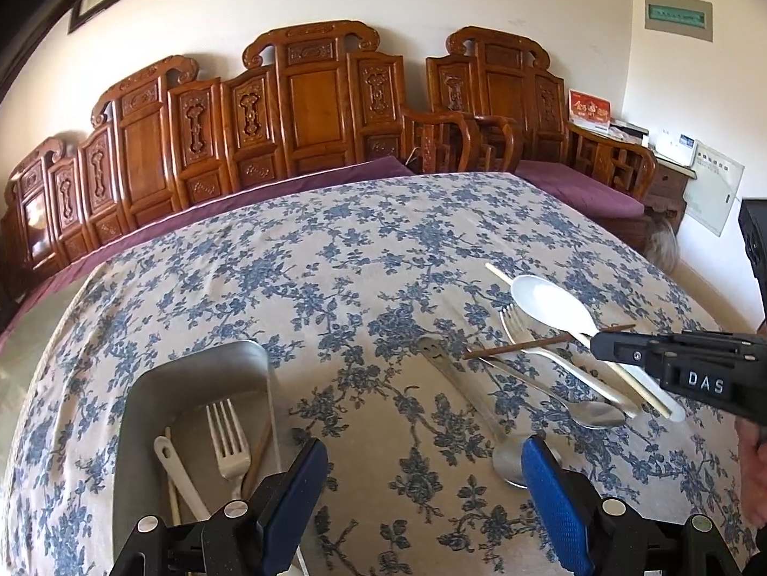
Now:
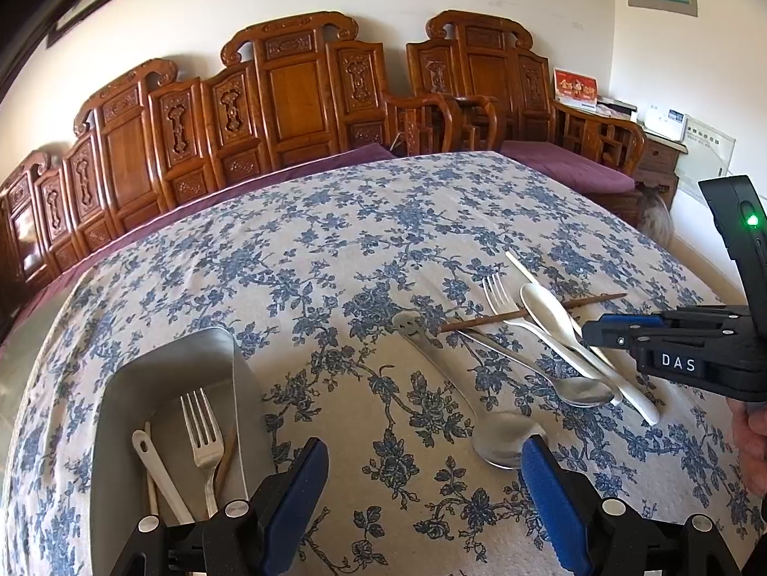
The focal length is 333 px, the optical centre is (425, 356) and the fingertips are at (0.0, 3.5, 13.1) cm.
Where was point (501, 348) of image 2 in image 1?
[519, 373]
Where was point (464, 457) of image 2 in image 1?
[484, 476]
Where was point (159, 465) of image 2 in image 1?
[181, 472]
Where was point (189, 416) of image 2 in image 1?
[214, 425]
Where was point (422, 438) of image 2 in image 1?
[445, 457]
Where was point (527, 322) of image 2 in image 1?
[544, 349]
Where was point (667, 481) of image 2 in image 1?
[667, 502]
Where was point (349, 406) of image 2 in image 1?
[376, 424]
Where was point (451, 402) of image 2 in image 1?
[472, 424]
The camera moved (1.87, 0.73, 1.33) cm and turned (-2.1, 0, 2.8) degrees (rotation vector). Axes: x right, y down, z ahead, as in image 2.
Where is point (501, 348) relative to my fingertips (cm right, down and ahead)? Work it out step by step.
Match in image 1: (519, 373)
Lens distortion: too large to triangulate
Depth by eye ≈ 25.2 cm
Right of the camera = (x − centre x) × depth / focal length = (501 − 425) × 25.2 / 333 = 5.8 cm
Down from the camera = (y − centre y) × depth / focal length = (348 − 356) × 25.2 / 333 = -0.6 cm
Offset = (right, down, depth) − fingertips = (5.8, -0.6, 25.2) − (0.0, 3.5, 13.1) = (5.8, -4.1, 12.1) cm
Between the fingers? no
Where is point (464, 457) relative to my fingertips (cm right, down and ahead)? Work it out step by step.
Match in image 1: (484, 476)
Lens distortion: too large to triangulate
Depth by eye ≈ 19.4 cm
Right of the camera ≈ 2.3 cm
Down from the camera ≈ 6.1 cm
Offset = (right, down, depth) − fingertips = (2.3, 6.1, 19.4) − (0.0, 3.5, 13.1) = (2.3, 2.6, 6.3) cm
Between the fingers? no
